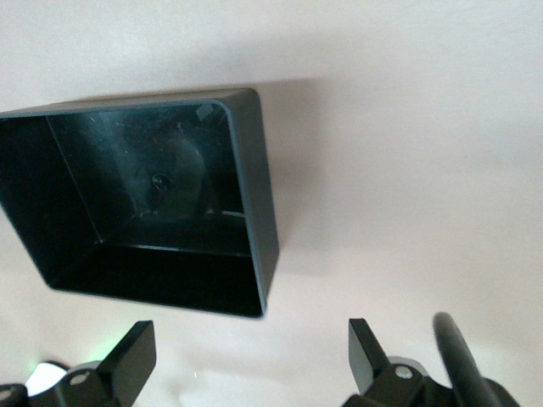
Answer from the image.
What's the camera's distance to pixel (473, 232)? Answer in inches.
About 14.0in.
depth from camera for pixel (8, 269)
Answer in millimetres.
About 636mm.
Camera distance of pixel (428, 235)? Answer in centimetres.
About 37.3cm.
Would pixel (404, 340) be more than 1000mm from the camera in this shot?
No.
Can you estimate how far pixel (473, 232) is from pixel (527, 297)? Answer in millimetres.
About 106mm.
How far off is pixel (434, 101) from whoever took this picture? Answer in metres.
About 0.306m.
